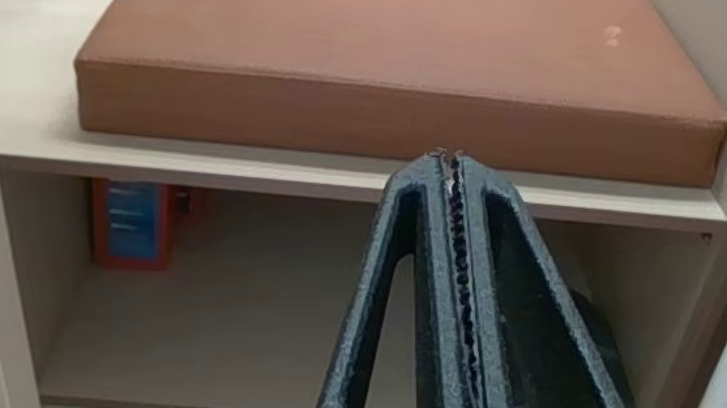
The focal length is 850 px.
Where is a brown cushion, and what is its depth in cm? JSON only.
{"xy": [272, 43], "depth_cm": 91.4}
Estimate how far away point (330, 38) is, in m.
0.944
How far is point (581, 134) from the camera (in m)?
0.900
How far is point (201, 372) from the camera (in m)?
1.143
